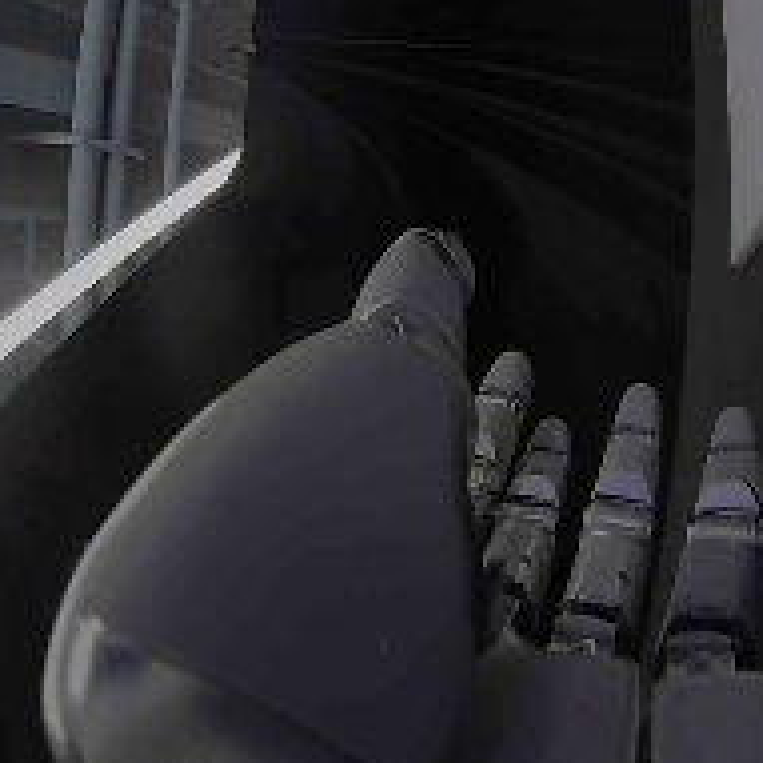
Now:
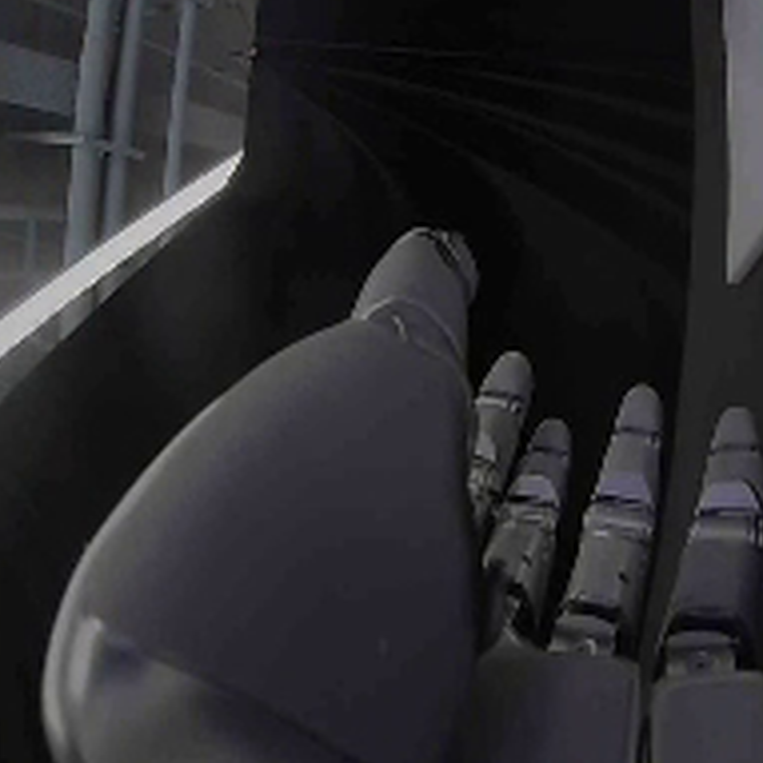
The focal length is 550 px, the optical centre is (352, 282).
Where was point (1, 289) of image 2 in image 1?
[2, 290]
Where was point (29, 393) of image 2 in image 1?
[31, 394]
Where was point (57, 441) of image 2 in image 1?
[60, 441]
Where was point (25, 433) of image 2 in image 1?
[28, 434]
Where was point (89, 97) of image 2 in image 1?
[87, 97]
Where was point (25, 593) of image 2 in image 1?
[30, 593]
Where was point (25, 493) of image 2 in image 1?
[29, 493]
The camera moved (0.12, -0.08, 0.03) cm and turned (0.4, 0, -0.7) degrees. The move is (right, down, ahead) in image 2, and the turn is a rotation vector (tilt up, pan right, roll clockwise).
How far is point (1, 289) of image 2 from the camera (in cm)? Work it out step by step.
Match in image 1: (2, 290)
Lens distortion: too large to triangulate
Estimated depth ≈ 230.5 cm
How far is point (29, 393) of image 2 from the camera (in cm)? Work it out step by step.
Match in image 1: (31, 394)
Lens distortion: too large to triangulate
Estimated depth ≈ 97.3 cm
